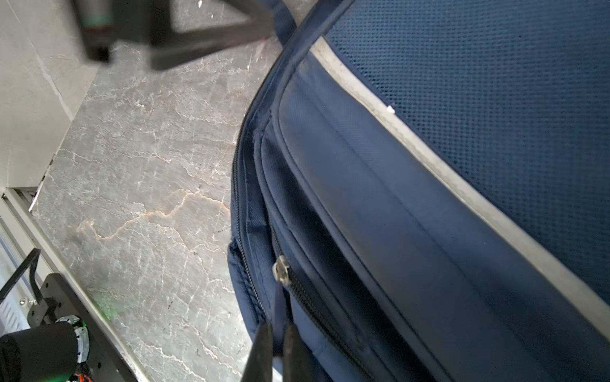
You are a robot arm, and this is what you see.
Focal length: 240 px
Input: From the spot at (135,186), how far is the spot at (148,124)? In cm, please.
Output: 7.8 centimetres
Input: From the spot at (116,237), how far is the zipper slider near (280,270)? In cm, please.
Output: 27.1 centimetres
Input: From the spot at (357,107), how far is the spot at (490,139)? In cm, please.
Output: 5.5 centimetres
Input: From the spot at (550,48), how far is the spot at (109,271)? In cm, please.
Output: 40.2 centimetres
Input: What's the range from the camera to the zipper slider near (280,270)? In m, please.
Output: 0.130 metres
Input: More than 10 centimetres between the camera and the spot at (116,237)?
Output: Yes
